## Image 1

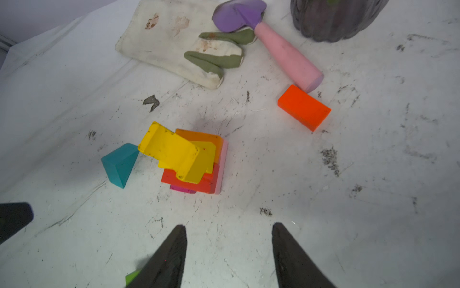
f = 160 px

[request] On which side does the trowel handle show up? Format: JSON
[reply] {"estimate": "right"}
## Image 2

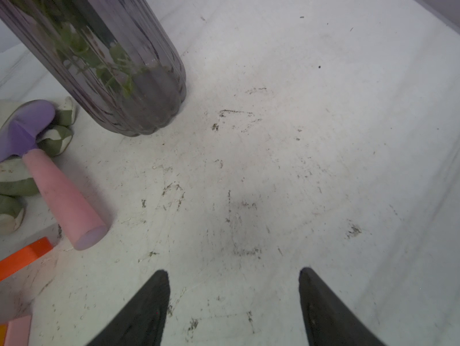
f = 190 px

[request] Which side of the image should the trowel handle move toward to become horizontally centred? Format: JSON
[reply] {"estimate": "right"}
